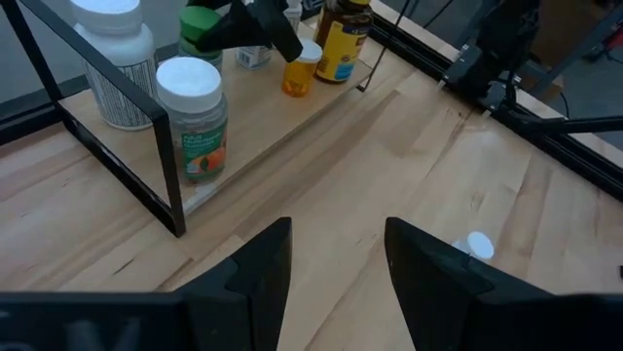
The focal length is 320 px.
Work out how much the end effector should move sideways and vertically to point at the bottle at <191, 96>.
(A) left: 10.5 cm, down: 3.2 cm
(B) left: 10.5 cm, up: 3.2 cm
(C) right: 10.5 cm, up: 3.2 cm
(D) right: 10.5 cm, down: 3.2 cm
(B) left: 10.5 cm, up: 3.2 cm
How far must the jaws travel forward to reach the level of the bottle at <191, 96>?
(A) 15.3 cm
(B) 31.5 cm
(A) 15.3 cm
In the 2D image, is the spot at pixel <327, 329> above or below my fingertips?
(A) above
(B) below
(B) below
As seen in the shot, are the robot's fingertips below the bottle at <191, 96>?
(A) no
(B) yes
(B) yes
